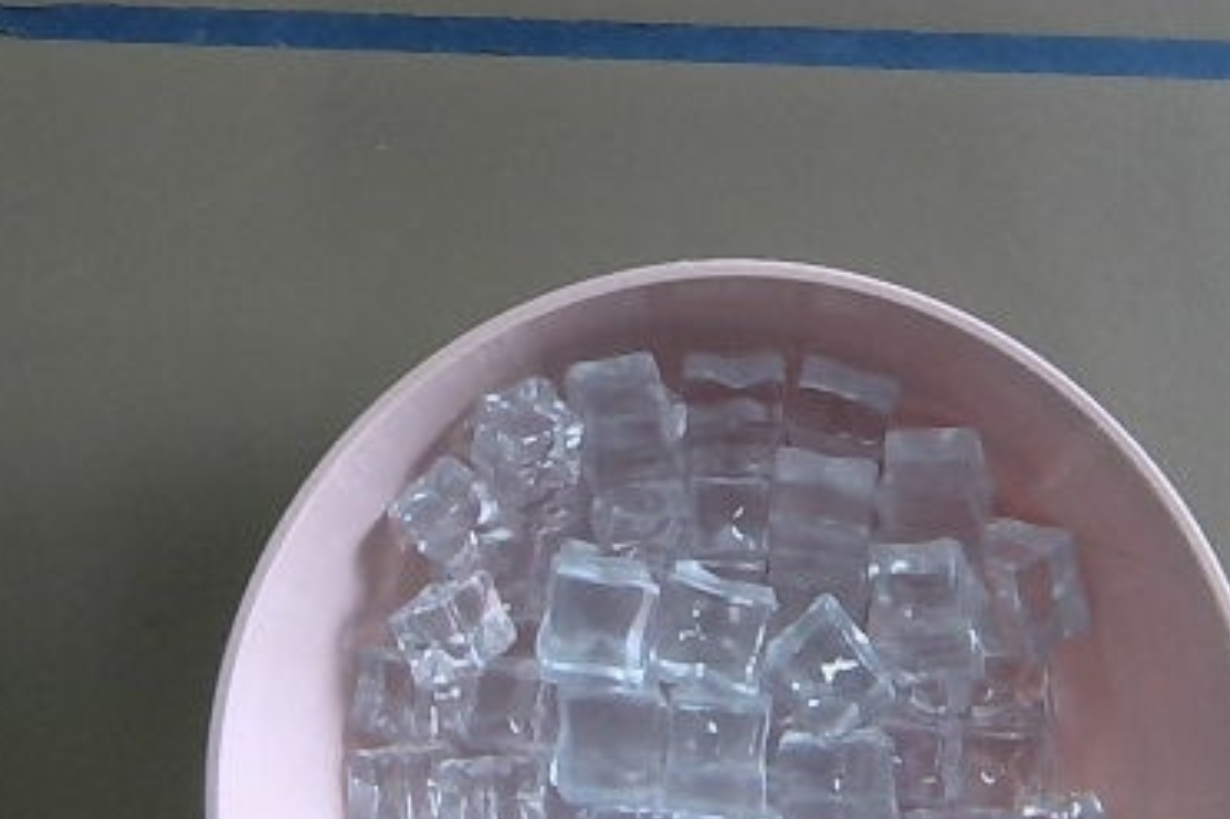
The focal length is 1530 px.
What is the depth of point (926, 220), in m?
0.394
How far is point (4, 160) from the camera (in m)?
0.408
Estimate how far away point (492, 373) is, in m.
0.321
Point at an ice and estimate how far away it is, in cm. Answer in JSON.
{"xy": [595, 634], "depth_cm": 33.6}
